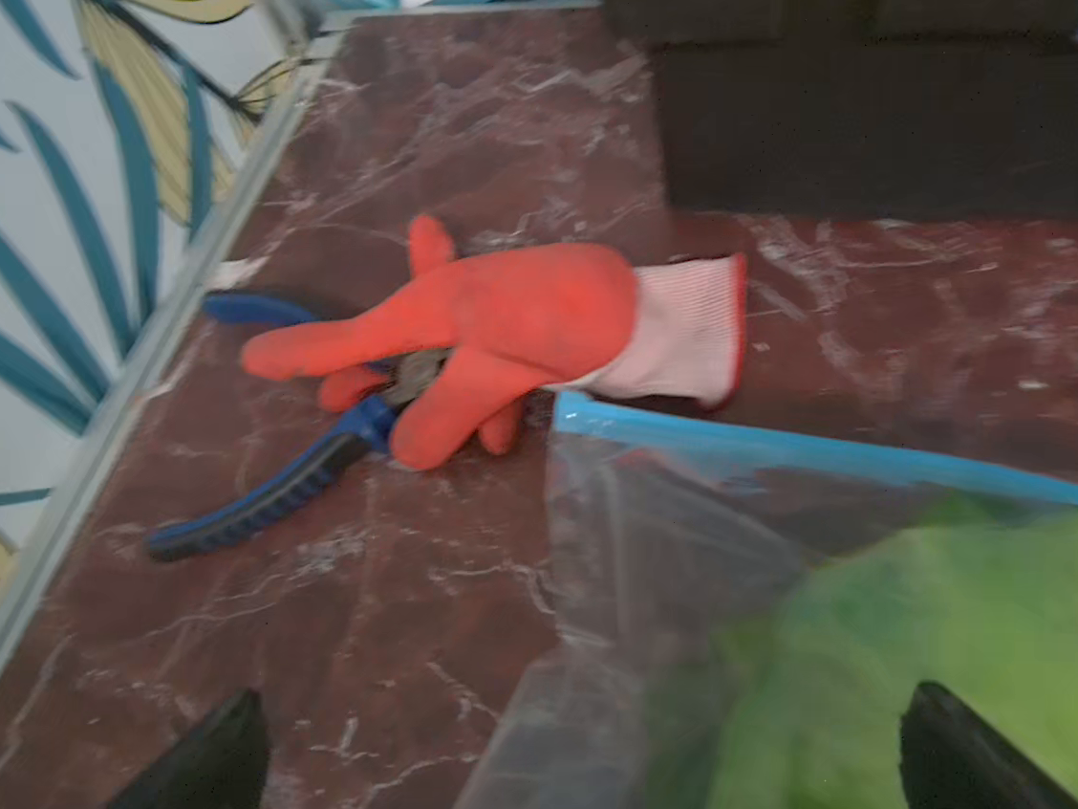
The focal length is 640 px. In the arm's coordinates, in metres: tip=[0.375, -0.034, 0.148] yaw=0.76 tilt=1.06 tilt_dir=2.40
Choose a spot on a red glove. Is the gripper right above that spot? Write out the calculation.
Red glove: at (492, 333)
Going straight down, the gripper lands at: (636, 759)
Offset right in the image ≈ -0.049 m
Offset up in the image ≈ 0.135 m
Image right, in the arm's axes = (cos(yaw), sin(yaw)) = (cos(0.76), sin(0.76)) = (0.725, 0.689)
Image up, in the arm's axes = (-sin(yaw), cos(yaw)) = (-0.689, 0.725)
Move = offset right · image right + offset up · image up = -0.049 · (0.725, 0.689) + 0.135 · (-0.689, 0.725) = (-0.129, 0.064) m
Goal = tip + move = (0.375, -0.034) + (-0.129, 0.064) = (0.246, 0.030) m
Length of the move = √((-0.129)² + 0.064²) = 0.144 m
Lined up (within 0.02 m)? 0.144 ≥ 0.02, so no
